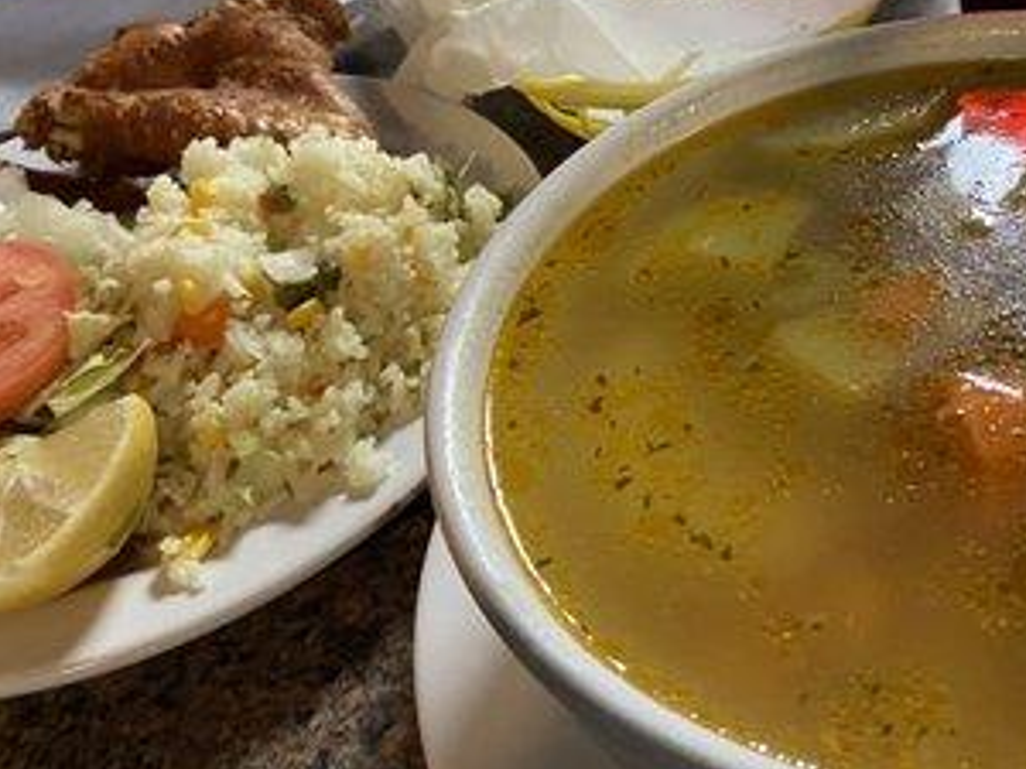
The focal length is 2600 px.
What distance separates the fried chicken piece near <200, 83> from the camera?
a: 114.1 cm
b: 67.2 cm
b: 67.2 cm
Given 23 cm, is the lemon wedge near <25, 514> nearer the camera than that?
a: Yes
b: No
b: No
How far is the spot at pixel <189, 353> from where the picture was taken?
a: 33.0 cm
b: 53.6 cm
b: 53.6 cm
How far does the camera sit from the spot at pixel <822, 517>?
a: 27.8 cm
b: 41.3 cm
b: 41.3 cm
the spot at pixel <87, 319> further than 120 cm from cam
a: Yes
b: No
b: No
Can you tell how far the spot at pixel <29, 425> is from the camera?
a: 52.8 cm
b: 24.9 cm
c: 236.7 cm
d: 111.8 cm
a: 52.8 cm
